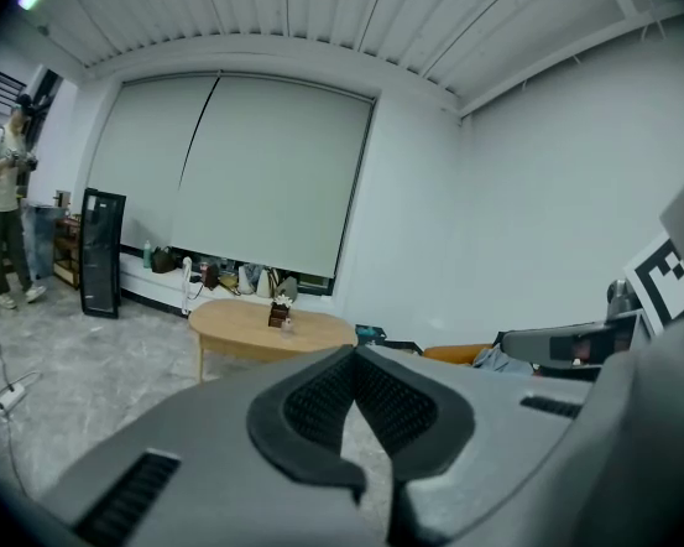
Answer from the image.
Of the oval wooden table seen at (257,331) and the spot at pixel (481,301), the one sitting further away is the spot at pixel (481,301).
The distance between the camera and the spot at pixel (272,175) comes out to 1.57 meters.
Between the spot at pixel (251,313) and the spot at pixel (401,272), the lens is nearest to the spot at pixel (251,313).
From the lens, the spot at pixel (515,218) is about 1.12 meters away.
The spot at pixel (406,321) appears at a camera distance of 1.88 meters.
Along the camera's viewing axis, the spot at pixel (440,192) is 1.70 meters out.
